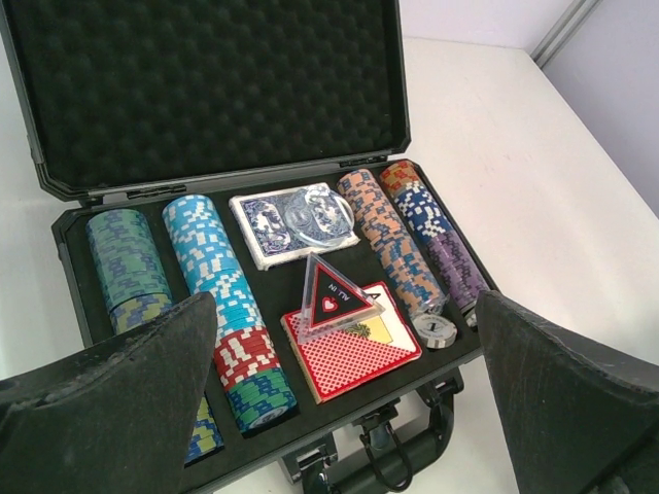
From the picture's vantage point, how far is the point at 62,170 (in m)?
0.321

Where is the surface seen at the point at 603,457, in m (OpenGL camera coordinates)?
(0.047, -0.036, -0.073)

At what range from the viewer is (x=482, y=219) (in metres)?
0.535

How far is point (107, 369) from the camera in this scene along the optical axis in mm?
85

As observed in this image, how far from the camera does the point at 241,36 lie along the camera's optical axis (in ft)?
1.250

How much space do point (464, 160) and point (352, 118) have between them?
214mm

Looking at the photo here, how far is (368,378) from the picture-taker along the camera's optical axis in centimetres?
30.9

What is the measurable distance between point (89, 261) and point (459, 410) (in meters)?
0.319

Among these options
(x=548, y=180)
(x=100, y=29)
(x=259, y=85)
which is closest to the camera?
(x=100, y=29)

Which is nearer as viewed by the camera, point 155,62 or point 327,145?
point 155,62

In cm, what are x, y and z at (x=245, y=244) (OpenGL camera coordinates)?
(-6.4, 0.2, -34.4)

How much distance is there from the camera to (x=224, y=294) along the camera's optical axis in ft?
0.979

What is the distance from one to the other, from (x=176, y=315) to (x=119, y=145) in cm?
26.9

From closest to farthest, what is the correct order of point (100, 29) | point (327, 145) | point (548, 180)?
point (100, 29) < point (327, 145) < point (548, 180)

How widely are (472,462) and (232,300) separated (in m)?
0.245

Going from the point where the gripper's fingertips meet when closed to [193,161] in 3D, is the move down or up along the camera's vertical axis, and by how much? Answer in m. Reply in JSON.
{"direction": "up", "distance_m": 0.089}

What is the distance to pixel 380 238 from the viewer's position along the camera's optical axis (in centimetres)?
37.9

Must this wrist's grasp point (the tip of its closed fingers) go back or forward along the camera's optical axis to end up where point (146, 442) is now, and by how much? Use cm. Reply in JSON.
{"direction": "back", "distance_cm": 5.0}

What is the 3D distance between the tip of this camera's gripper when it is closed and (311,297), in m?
0.170

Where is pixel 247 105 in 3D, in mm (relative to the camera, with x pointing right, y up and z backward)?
(-71, 124, -391)

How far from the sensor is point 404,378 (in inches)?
12.85

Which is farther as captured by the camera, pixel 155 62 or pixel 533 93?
pixel 533 93

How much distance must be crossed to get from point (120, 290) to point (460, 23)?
27.56 inches

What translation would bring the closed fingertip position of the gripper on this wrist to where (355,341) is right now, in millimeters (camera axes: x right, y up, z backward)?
(13, -50, -172)

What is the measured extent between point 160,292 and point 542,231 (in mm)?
475

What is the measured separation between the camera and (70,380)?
3.08 inches

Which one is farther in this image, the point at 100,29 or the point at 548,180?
the point at 548,180
